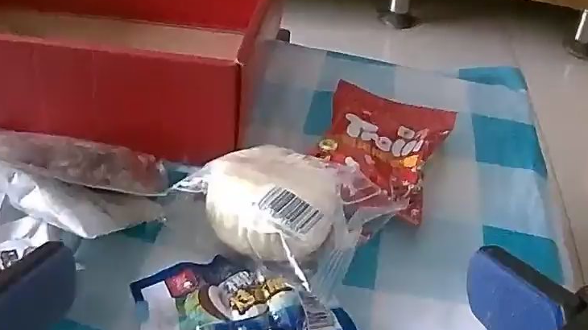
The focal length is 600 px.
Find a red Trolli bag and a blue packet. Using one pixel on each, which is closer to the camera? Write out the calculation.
Red Trolli bag: at (388, 137), depth ≈ 36.0 cm
Blue packet: at (214, 315), depth ≈ 24.4 cm
Depths: 24.4 < 36.0
Closer to the camera: blue packet
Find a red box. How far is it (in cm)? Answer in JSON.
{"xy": [125, 72], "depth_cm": 31.5}
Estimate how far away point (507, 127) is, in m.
0.40
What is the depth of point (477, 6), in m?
1.24
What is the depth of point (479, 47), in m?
1.08
